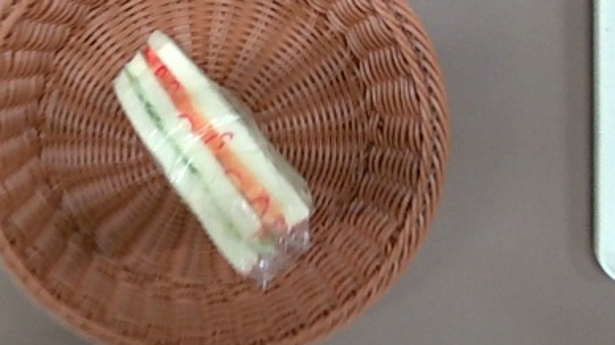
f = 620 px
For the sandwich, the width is 0.055 m.
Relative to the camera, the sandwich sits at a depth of 0.326 m.
